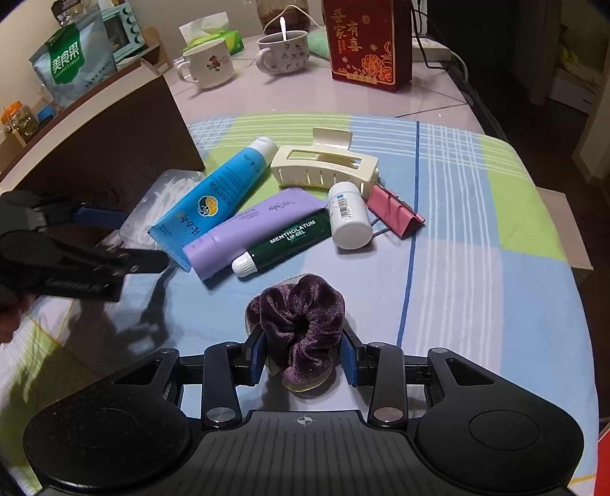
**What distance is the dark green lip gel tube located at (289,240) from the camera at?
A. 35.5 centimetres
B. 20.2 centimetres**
B

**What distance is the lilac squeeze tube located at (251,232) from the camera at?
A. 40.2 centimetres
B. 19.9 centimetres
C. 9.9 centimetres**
B

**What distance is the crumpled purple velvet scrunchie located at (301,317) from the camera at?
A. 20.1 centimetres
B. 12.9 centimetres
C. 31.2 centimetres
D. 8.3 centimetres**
B

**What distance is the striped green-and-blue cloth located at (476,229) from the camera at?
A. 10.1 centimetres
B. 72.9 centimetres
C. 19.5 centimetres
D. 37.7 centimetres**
C

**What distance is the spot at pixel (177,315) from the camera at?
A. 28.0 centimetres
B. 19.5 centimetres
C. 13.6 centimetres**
B

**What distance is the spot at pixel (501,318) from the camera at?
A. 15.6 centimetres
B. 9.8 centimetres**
A

